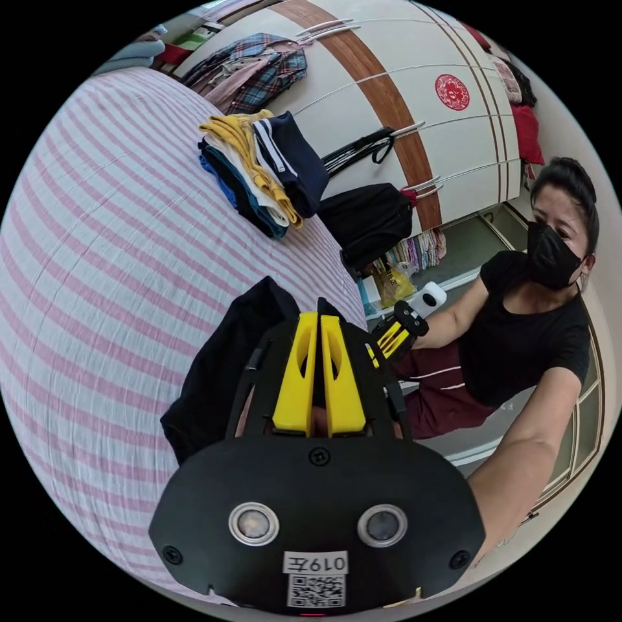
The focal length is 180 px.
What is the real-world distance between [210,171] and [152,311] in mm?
292

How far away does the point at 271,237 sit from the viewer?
36.1 cm

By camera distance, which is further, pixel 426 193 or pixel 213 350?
pixel 426 193

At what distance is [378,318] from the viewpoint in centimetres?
194.6

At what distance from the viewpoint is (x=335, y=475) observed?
4.0 cm

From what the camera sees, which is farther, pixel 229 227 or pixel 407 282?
pixel 407 282

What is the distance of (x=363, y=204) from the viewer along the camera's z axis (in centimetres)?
103.8

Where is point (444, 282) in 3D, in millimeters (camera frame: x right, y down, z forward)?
(1457, -348, 1707)

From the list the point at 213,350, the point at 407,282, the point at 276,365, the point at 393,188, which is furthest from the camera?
the point at 407,282

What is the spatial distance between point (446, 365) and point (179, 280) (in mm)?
705

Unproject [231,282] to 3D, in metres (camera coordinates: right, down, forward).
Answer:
(-0.115, -0.044, 0.239)

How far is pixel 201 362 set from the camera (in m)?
0.161

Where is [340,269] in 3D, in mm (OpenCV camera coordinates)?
(104, -168, 678)

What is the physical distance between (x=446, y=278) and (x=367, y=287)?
0.935 meters

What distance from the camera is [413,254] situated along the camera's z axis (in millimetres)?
1643

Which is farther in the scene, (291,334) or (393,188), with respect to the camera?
(393,188)

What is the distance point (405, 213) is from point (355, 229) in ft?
1.312

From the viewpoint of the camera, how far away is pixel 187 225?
19.3cm

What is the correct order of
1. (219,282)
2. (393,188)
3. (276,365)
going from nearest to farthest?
(276,365), (219,282), (393,188)

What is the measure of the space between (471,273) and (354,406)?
228.0 centimetres

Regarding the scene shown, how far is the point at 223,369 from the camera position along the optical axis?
0.598ft

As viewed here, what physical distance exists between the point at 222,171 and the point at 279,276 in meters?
0.236

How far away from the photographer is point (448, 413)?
467mm
